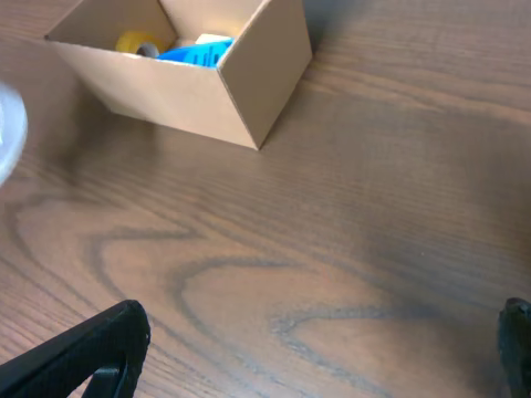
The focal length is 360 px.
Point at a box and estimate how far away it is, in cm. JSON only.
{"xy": [220, 103], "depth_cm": 29.3}
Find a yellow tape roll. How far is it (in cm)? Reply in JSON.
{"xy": [139, 43], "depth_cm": 38.3}
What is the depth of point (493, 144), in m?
0.31
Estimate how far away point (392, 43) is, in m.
0.39
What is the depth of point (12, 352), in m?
0.28
